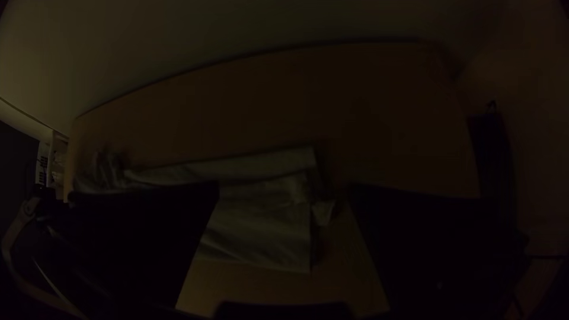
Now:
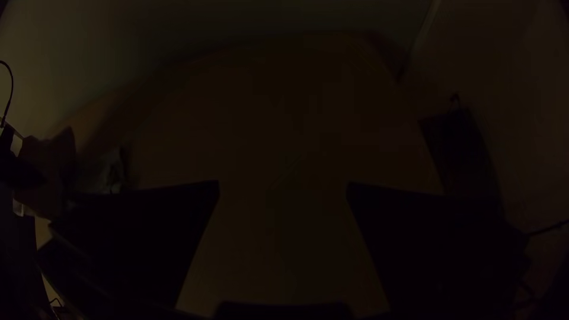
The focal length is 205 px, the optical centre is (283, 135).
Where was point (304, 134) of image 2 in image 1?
[387, 164]
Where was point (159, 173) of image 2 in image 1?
[229, 193]
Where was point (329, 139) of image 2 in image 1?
[407, 171]
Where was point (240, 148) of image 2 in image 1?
[324, 174]
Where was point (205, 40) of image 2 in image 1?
[271, 34]
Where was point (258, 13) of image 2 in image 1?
[336, 12]
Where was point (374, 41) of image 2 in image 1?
[439, 51]
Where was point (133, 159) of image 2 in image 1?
[193, 173]
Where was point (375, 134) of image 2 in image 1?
[443, 167]
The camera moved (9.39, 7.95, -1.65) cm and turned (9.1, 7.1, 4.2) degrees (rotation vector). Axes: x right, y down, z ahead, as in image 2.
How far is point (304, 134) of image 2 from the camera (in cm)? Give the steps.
Match in image 1: (387, 164)
Lens distortion: too large to triangulate
Depth ≈ 30.2 cm
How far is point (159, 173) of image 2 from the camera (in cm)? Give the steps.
Match in image 1: (229, 193)
Lens distortion: too large to triangulate
Depth ≈ 28.6 cm
